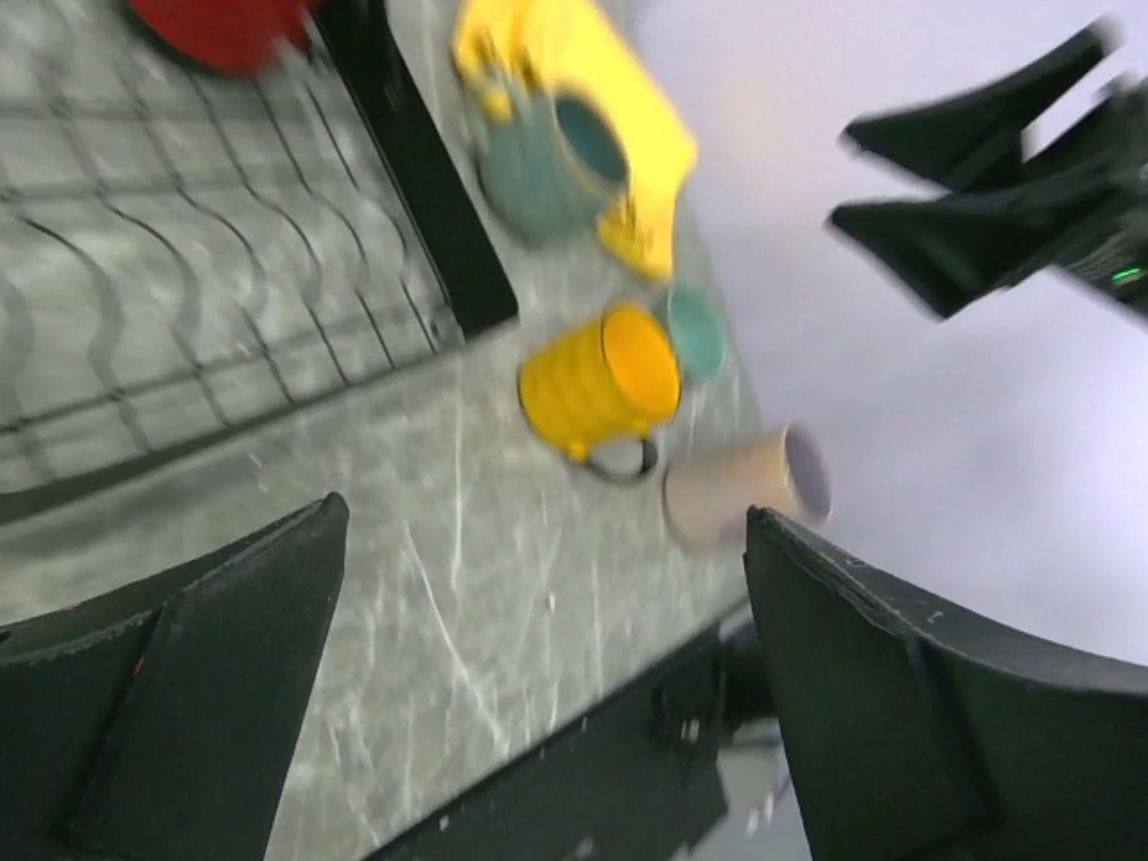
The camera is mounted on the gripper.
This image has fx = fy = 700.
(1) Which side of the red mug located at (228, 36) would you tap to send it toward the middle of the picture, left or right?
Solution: Left.
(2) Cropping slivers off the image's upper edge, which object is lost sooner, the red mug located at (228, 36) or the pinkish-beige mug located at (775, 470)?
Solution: The red mug.
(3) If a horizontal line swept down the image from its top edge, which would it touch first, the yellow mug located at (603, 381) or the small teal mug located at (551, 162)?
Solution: The small teal mug.
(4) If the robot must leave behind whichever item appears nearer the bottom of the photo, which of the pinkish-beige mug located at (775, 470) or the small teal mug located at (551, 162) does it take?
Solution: The small teal mug.
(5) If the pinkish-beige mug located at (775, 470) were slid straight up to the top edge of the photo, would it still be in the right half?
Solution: Yes.
